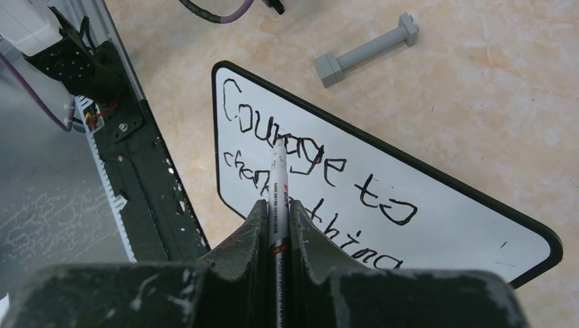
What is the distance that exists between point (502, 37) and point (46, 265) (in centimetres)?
77.8

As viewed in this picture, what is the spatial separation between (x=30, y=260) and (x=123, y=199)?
0.218m

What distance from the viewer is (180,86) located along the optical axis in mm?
494

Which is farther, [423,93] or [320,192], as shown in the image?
[423,93]

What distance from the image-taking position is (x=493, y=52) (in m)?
0.371

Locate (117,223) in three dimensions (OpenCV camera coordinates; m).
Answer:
(-0.281, 0.093, 0.476)

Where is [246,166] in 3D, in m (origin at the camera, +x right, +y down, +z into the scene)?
(-0.049, 0.000, 0.329)

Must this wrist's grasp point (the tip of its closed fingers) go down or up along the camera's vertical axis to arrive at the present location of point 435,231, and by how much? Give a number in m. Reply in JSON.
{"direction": "down", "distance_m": 0.029}

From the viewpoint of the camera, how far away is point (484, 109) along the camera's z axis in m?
0.363

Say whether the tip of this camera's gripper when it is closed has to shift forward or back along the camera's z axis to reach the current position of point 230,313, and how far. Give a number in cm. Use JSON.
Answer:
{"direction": "back", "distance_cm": 10.7}

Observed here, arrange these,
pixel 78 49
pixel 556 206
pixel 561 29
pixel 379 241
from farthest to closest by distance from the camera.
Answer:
pixel 78 49, pixel 561 29, pixel 556 206, pixel 379 241

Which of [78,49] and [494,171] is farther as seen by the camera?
[78,49]

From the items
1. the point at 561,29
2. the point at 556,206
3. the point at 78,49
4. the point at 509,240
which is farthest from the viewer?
the point at 78,49

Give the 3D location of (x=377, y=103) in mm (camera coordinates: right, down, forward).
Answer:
(119, -85, 400)

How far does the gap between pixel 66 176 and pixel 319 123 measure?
0.515 metres

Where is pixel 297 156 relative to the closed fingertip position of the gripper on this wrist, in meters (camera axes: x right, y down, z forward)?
(0.011, -0.029, 0.121)

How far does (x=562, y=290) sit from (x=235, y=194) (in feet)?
1.243

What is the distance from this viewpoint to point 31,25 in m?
0.358

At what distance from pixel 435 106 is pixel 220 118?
0.271 metres

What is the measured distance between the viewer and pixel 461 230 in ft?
0.681

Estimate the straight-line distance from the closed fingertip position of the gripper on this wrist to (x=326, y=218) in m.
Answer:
0.151

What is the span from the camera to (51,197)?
0.524m

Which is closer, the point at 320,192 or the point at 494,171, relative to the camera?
the point at 320,192

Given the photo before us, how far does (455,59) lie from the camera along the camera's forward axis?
382mm

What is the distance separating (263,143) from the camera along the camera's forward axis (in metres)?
0.290

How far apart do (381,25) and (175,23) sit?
1.160ft

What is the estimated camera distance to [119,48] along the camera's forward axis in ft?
1.795
